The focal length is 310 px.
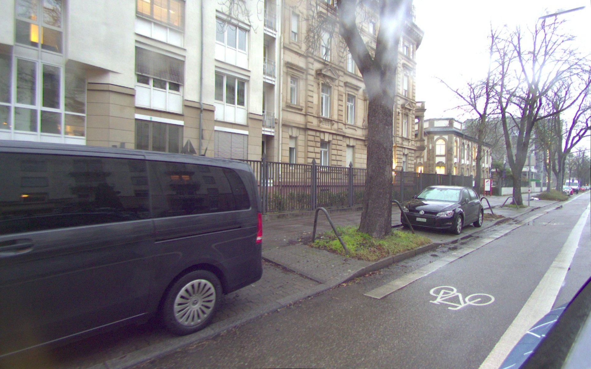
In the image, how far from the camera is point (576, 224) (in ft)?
37.1

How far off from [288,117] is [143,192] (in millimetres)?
16890

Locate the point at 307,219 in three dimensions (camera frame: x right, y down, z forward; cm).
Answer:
(57, 130, 1071)

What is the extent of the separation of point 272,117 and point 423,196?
10.5 meters

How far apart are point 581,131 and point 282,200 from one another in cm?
4411

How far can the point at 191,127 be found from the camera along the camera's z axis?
14.6 metres

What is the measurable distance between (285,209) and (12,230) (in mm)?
9048

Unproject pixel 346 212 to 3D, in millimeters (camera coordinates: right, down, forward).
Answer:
(2324, 1299, 12971)

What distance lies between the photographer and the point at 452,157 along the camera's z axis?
39.8 meters

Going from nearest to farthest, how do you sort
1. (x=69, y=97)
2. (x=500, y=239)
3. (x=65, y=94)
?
(x=500, y=239), (x=65, y=94), (x=69, y=97)

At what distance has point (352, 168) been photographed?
1394cm

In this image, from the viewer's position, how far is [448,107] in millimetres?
14028

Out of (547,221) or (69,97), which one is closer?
(547,221)

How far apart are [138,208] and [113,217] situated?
229mm

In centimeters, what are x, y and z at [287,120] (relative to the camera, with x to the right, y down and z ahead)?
(-28, -359, 1876)

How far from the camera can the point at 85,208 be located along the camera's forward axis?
2.57 meters

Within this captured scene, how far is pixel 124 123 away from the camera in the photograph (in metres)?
12.6

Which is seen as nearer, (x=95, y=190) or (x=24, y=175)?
(x=24, y=175)

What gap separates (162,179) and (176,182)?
0.47 ft

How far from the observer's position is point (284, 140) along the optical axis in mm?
18901

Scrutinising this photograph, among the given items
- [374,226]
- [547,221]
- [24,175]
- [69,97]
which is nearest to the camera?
[24,175]

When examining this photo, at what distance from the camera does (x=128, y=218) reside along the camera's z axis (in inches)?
106

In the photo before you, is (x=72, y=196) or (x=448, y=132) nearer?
(x=72, y=196)
